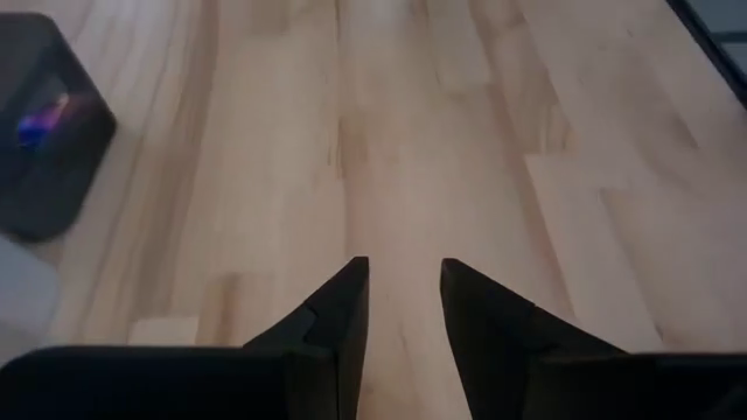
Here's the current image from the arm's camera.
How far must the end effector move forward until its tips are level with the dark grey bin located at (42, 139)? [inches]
5.4 in
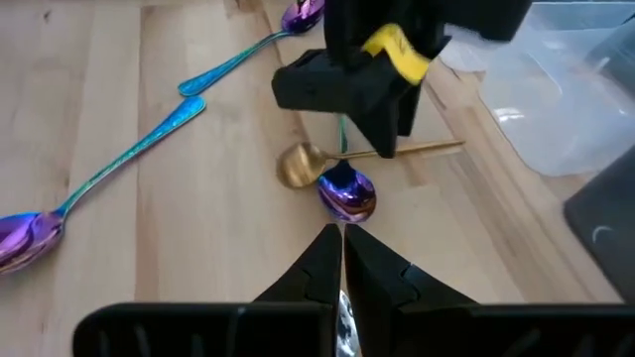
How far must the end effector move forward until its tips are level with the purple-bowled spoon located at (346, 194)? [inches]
4.5 in
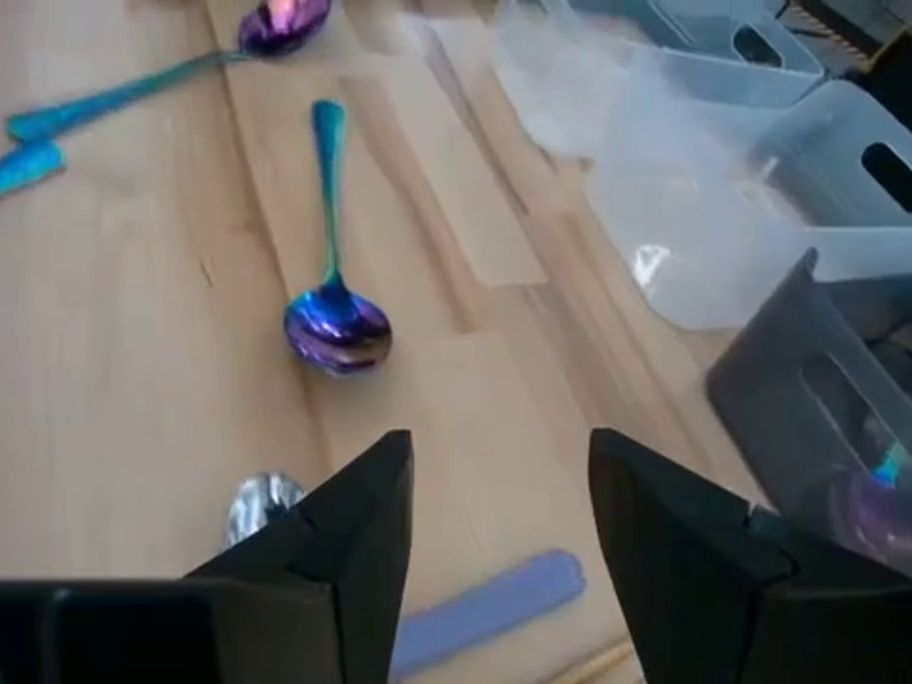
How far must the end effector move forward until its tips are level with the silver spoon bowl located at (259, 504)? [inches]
2.7 in
